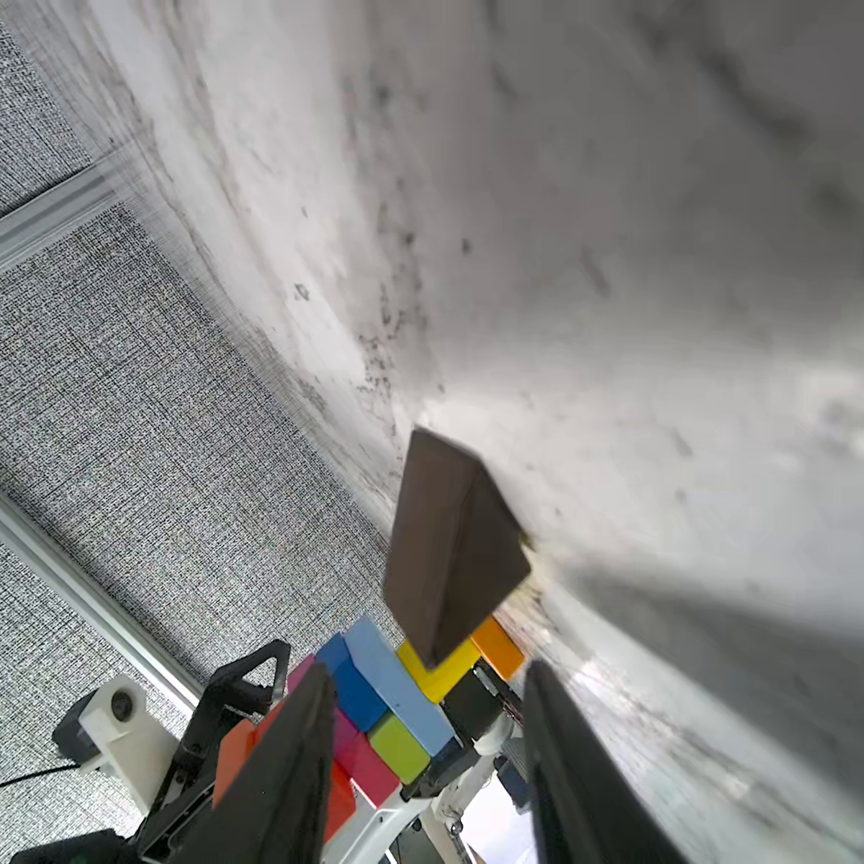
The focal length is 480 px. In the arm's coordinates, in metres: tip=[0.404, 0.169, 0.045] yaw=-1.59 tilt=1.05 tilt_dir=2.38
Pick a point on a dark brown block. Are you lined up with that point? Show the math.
Dark brown block: pixel (456, 562)
Going straight down, the gripper lands at: (517, 594)
Gap right in the image ≈ -0.011 m
Gap up in the image ≈ 0.013 m
Image right, in the arm's axes = (cos(yaw), sin(yaw)) = (cos(-1.59), sin(-1.59)) = (-0.019, -1.000)
Image up, in the arm's axes = (-sin(yaw), cos(yaw)) = (1.000, -0.019)
Move = gap right * image right + gap up * image up = -0.011 * (-0.019, -1.000) + 0.013 * (1.000, -0.019) = (0.013, 0.011) m
Goal = tip + move = (0.404, 0.169) + (0.013, 0.011) = (0.417, 0.180) m
Length of the move = sqrt(0.013^2 + 0.011^2) = 0.017 m
Lined up (within 0.02 m)? 0.017 < 0.02, so yes
